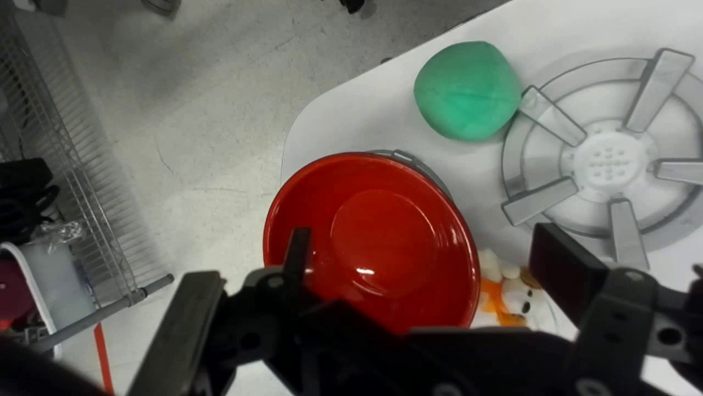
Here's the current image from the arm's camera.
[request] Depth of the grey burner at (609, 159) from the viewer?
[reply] 280 millimetres
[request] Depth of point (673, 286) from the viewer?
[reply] 297 millimetres
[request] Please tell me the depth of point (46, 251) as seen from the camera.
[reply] 971 millimetres
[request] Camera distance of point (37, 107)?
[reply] 1130 millimetres
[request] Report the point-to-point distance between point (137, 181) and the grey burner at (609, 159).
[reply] 1106 millimetres
